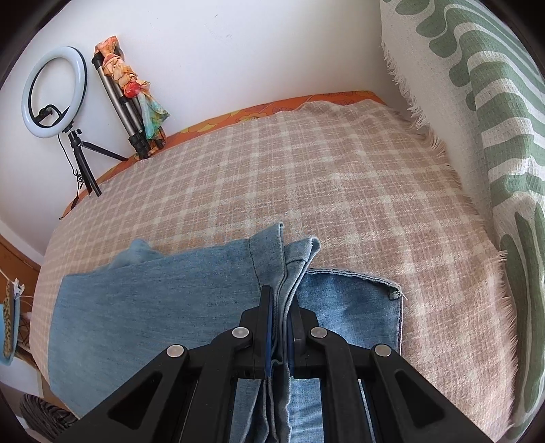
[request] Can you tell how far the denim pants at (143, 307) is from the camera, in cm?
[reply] Close to 16.7 cm.
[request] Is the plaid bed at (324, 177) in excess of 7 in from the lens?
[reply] yes
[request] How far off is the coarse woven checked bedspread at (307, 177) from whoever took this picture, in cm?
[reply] It's 24.1 cm away.
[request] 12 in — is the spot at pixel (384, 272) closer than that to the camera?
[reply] yes
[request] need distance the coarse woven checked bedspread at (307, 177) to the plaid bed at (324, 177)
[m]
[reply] My estimate is 0.021 m.
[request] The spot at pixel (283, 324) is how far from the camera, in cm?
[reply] 9.4 cm.
